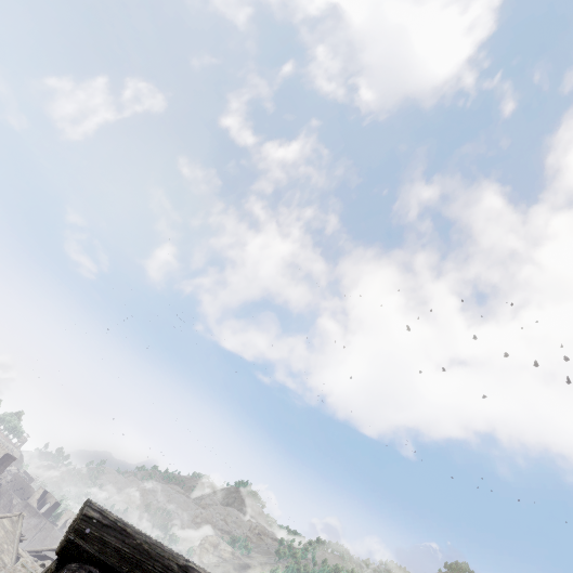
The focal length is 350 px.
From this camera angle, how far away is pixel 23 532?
73.9 metres

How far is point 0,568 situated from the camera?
1444 cm

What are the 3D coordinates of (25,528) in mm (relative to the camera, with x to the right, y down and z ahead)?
(-56601, 51097, 74283)

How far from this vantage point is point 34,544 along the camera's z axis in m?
73.5

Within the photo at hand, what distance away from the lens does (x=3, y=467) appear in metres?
51.9

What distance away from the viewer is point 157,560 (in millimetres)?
3297

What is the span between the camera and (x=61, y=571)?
114 inches

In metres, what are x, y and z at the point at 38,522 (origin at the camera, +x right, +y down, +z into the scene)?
(-54.54, 50.60, 75.40)

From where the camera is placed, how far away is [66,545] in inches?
117

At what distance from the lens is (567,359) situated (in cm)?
6111

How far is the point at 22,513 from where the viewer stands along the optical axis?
34683 mm
